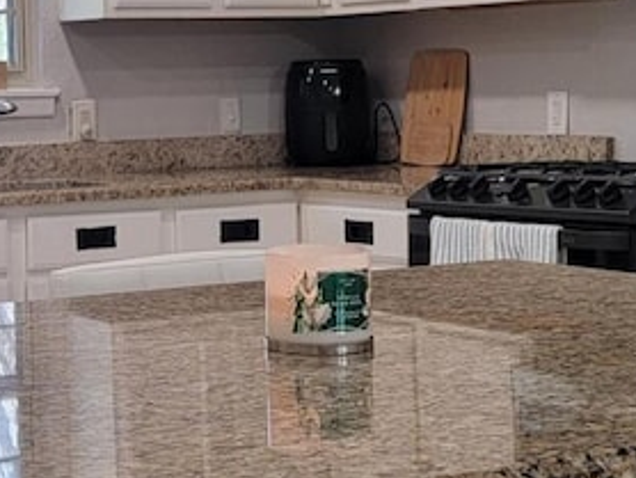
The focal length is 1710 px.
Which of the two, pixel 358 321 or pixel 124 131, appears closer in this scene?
pixel 358 321

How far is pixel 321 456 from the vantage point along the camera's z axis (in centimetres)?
128

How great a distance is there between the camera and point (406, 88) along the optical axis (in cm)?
559

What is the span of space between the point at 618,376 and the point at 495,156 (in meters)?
3.61

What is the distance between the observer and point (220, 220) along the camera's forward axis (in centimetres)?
483

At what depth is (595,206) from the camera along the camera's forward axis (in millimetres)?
3920

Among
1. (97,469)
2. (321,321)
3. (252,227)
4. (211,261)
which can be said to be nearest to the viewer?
(97,469)

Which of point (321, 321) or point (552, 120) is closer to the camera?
point (321, 321)

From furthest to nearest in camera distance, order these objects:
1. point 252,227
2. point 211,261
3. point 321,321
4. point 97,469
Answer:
1. point 252,227
2. point 211,261
3. point 321,321
4. point 97,469

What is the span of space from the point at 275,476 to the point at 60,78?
4.18m

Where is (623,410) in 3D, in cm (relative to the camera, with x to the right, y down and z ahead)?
(25, 14, 143)

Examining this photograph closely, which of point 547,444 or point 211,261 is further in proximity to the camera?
point 211,261

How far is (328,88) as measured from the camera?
17.8 ft

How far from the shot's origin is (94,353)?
1769 millimetres

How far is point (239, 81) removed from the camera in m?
5.65

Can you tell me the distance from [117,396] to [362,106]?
13.2 feet

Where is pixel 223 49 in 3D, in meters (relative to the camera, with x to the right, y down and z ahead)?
(-0.31, -0.63, 5.61)

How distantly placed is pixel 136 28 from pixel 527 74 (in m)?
1.26

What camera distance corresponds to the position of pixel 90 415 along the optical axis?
1441 millimetres

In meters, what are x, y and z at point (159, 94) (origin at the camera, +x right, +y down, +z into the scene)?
(-0.51, -0.46, 5.47)

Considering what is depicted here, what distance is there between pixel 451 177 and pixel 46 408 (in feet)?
9.79

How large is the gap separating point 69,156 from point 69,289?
293 centimetres

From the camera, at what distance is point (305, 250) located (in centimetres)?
172
